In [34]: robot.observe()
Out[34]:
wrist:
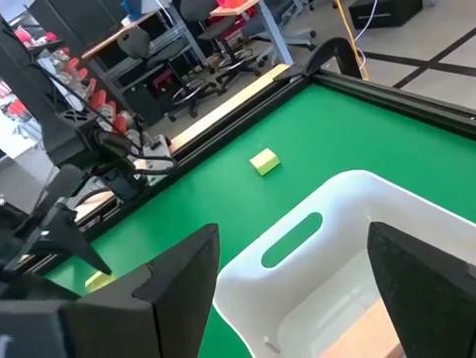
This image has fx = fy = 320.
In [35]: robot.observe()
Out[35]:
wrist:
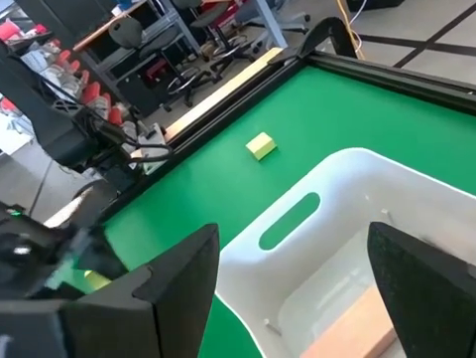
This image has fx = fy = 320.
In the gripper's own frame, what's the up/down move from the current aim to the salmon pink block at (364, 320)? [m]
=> down: 0.097
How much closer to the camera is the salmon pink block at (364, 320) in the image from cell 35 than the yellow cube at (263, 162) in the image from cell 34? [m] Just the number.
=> 0.219
